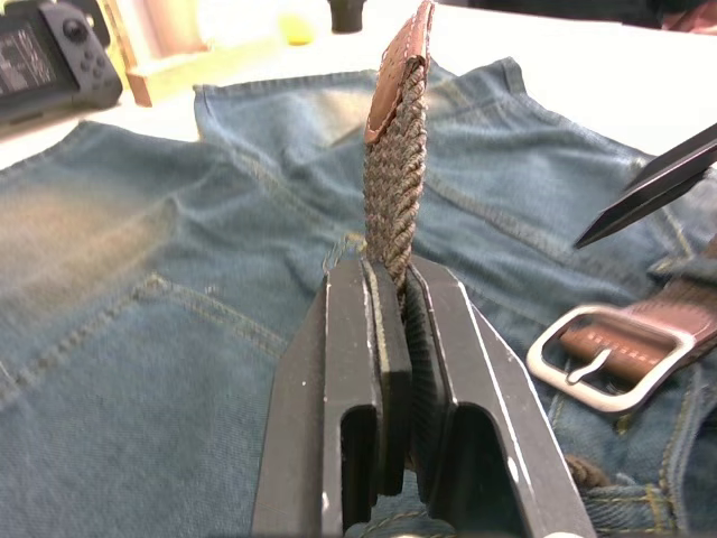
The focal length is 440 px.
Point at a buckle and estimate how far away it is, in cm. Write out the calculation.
Pixel: (568, 381)
Edge pixels: (552, 326), (661, 380)
Size in pixels = sqrt((661 - 552)^2 + (380 - 326)^2) = 122 px
Physical size: about 4.4 cm
Distance from the camera = focal length * physical size / size in pixels = 440 * 4.4 / 122 = 15.9 cm
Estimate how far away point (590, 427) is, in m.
0.15
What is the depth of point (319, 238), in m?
0.25
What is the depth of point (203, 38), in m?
0.53
